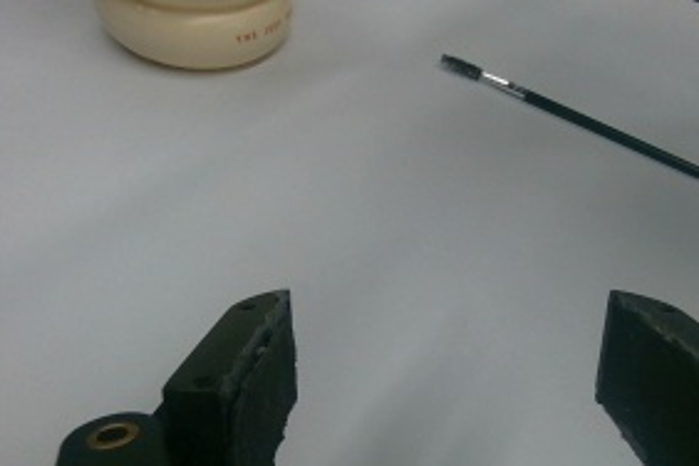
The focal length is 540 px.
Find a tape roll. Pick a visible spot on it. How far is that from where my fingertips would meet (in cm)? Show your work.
Where the fingertips would meet: pixel (447, 330), depth ≈ 11.4 cm
Tape roll: pixel (206, 38), depth ≈ 26.9 cm
Ahead = object depth − fingertip depth = 26.9 − 11.4 = 15.5 cm
Right of the fingertips ≈ -10.7 cm
Down from the fingertips ≈ -13.7 cm
Straight-line distance = √(ahead² + right² + down²) = √(15.5² + (-10.7)² + (-13.7)²) = 23.3 cm
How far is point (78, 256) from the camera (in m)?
0.21
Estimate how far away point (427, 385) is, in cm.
20.1
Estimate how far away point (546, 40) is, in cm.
37.2
